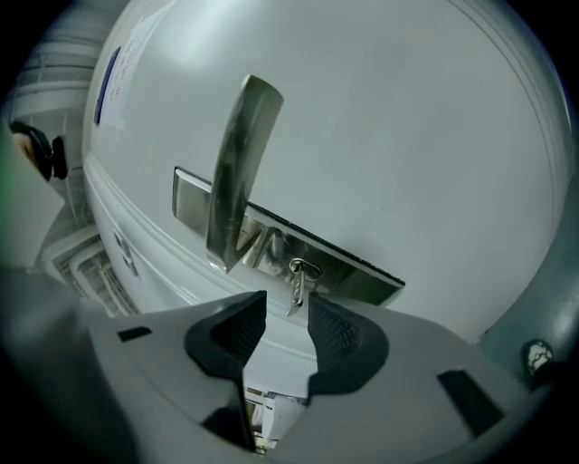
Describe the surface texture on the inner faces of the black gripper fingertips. small raised bumps
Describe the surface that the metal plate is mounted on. It is mounted on a smooth, pale white or grey door.
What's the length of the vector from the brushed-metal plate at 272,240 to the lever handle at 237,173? The distance is about 8.3 centimetres.
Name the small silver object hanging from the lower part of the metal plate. a key
